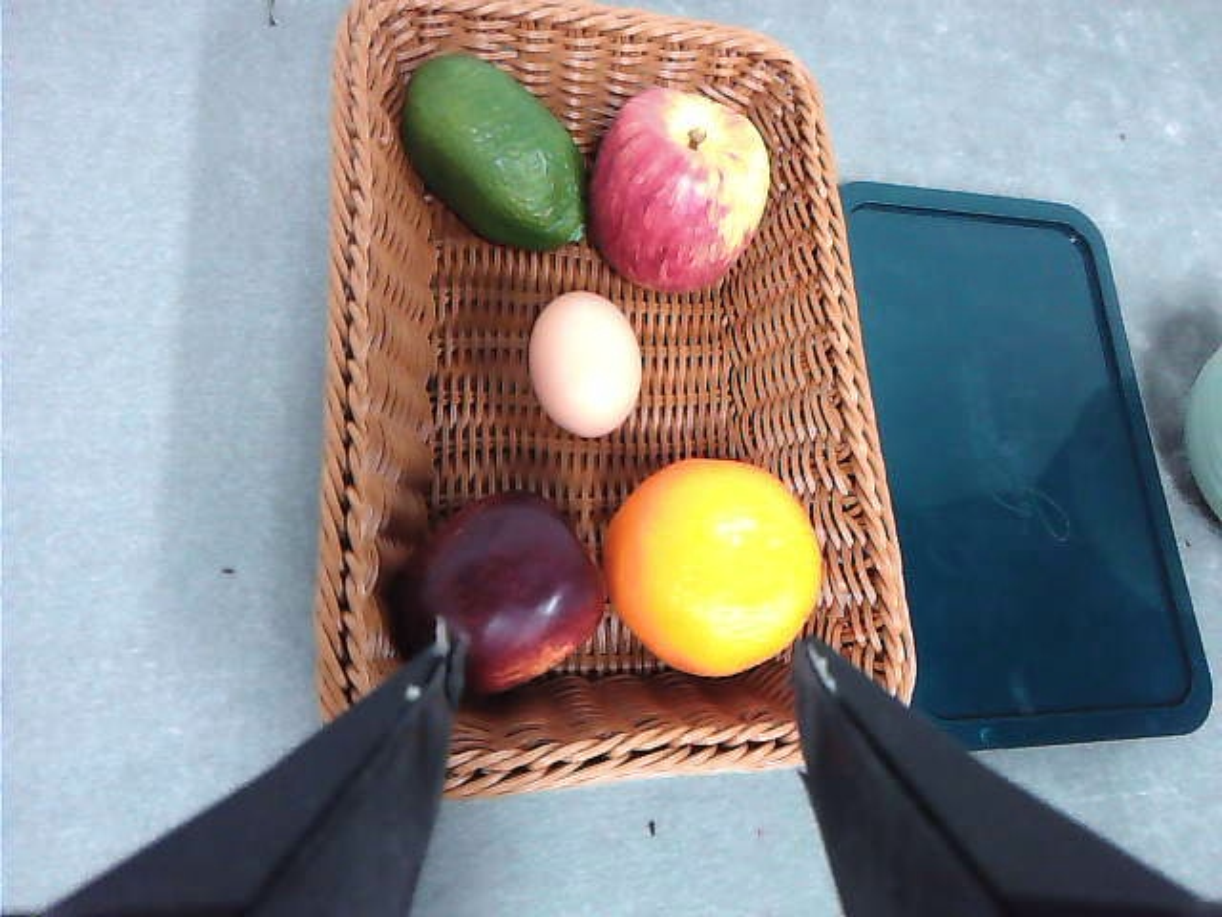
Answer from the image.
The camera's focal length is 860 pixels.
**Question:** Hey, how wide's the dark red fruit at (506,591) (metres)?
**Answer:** 0.069 metres.

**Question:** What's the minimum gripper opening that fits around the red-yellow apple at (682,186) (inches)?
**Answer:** 2.7 inches.

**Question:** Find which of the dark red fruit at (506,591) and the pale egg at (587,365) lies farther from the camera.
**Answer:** The pale egg.

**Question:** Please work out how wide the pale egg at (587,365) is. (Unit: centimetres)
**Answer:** 4.2 centimetres.

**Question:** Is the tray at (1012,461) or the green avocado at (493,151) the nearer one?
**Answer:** The green avocado.

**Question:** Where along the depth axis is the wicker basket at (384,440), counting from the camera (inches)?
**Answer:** 11.7 inches.

